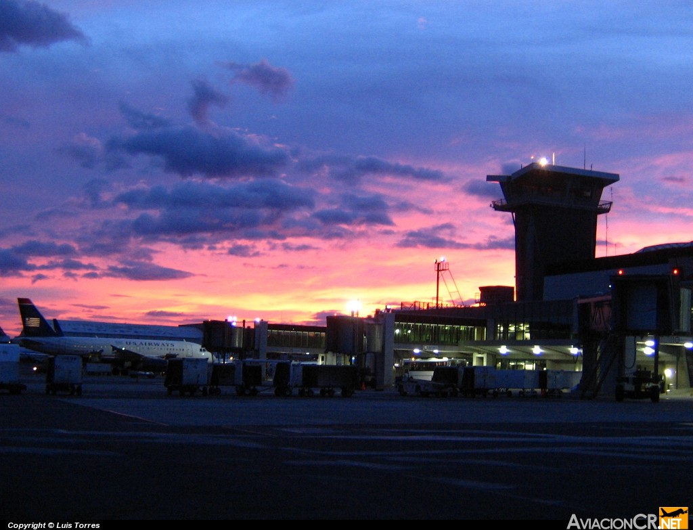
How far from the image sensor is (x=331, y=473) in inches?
566

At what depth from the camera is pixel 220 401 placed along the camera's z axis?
48.1 meters

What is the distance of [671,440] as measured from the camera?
23906 millimetres

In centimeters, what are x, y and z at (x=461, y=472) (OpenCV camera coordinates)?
(209, 377, 1490)

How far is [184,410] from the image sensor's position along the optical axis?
117 ft

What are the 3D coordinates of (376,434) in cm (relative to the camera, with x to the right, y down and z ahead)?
(87, 491, 2366)

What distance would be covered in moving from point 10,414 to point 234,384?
3524cm

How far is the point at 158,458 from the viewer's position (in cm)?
1620

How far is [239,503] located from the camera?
36.5ft

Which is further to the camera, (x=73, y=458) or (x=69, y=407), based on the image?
(x=69, y=407)

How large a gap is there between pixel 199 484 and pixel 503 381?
221 feet

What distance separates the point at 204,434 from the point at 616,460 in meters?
10.8

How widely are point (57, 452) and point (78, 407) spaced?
19.6 meters

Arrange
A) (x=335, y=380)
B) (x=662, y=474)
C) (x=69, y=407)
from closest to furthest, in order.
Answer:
(x=662, y=474), (x=69, y=407), (x=335, y=380)

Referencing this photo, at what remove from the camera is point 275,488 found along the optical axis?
41.0ft

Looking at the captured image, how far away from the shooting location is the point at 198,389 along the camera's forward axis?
6675cm

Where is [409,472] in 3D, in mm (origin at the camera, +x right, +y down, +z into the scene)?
(1120, 3719, 14656)

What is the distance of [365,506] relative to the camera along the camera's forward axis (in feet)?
36.3

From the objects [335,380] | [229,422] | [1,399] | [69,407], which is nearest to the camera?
[229,422]

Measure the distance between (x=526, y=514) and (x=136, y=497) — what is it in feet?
17.6

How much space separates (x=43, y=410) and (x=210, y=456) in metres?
19.6

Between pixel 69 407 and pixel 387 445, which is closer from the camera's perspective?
pixel 387 445

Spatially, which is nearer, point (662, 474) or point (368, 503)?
point (368, 503)
